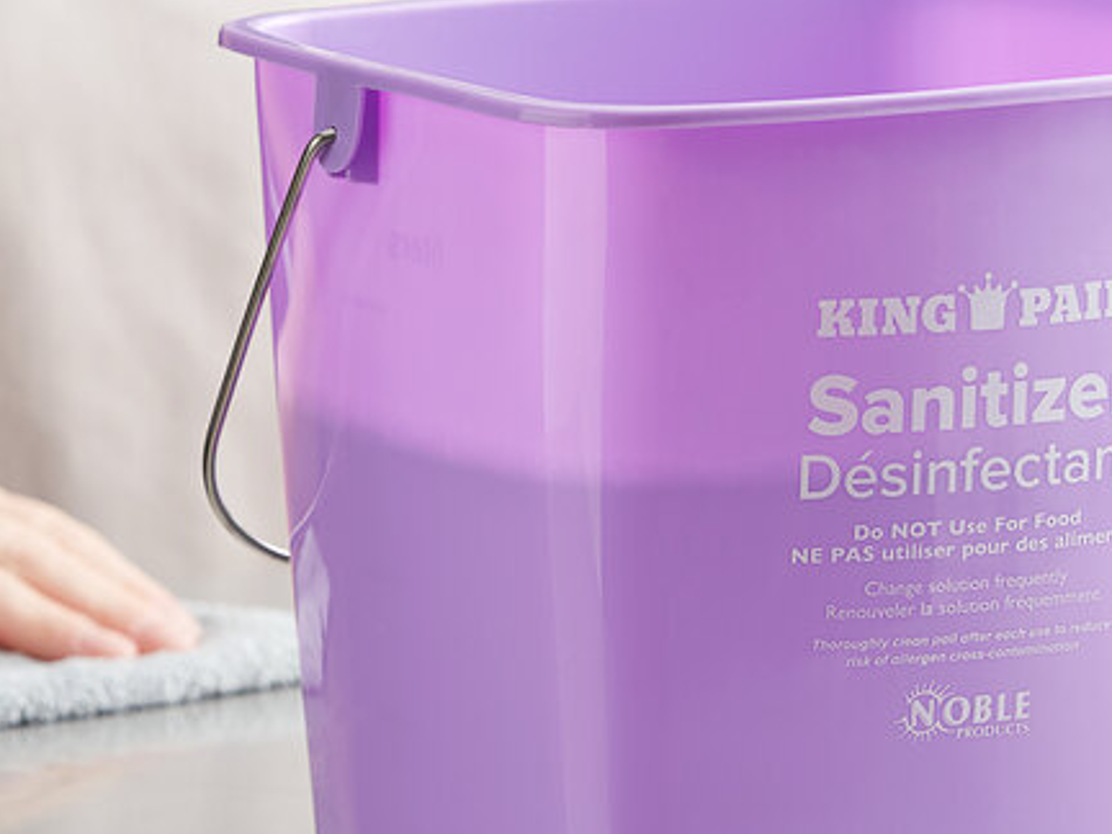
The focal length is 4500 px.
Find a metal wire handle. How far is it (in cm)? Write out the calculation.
Location: (243, 348)
Edge pixels: (222, 523), (320, 132)
Apparent size = √((320 - 222)² + (523 - 132)²) = 403 px
Real size ≈ 9.3 cm
Distance from the camera = focal length · real size / apparent size = 4500 · 9.3 / 403 = 103.8 cm
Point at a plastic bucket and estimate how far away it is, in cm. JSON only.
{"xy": [781, 456], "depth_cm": 98.3}
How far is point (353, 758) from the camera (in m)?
1.066
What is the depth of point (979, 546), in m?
0.998
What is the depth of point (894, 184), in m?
0.979
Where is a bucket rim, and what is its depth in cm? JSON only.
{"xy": [768, 111], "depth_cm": 96.6}
